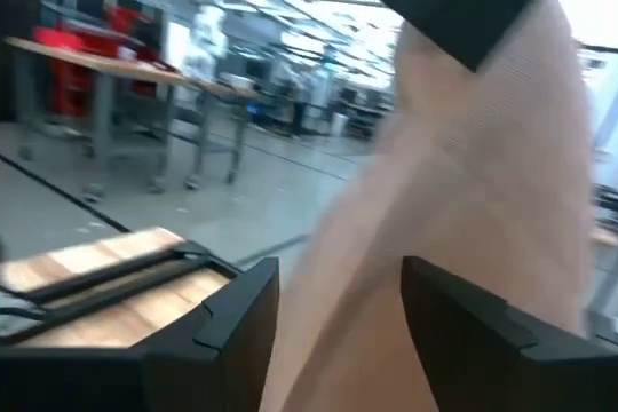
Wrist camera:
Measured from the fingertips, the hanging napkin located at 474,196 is 1.7 inches away.
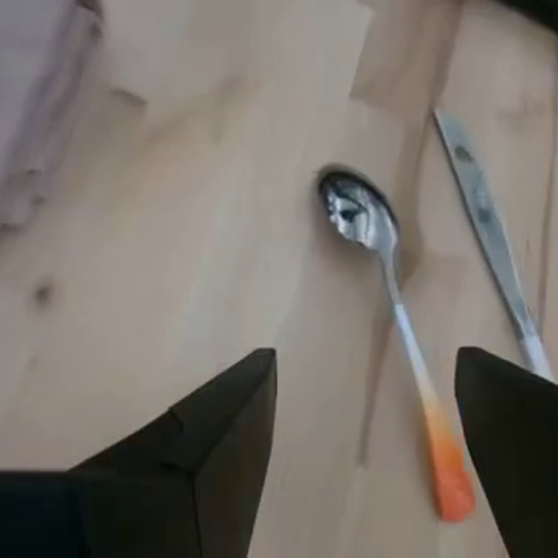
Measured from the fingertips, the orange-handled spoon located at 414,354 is 4.8 inches away.
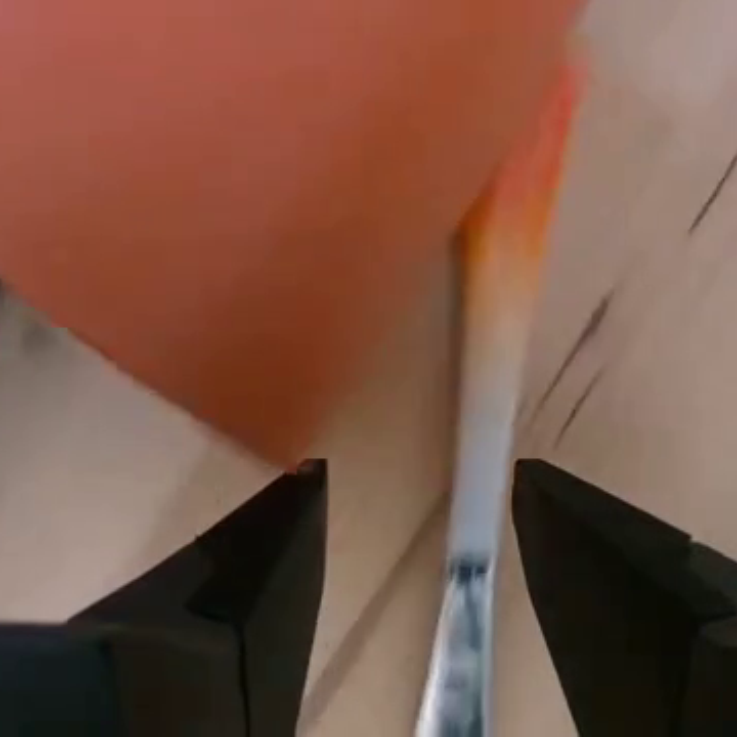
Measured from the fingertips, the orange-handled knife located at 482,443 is 0.9 inches away.
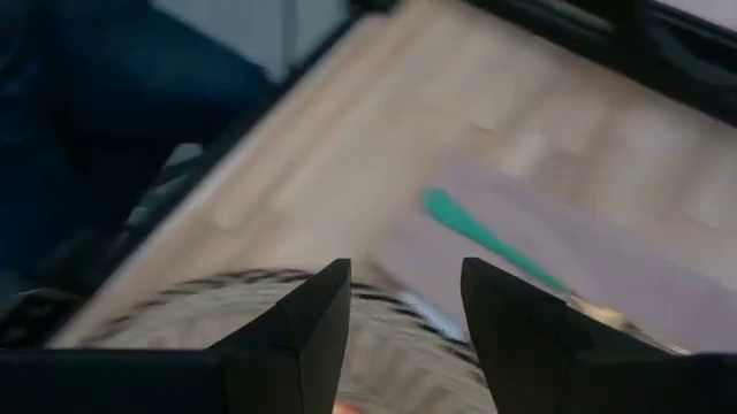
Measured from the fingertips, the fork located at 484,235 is 6.7 inches away.
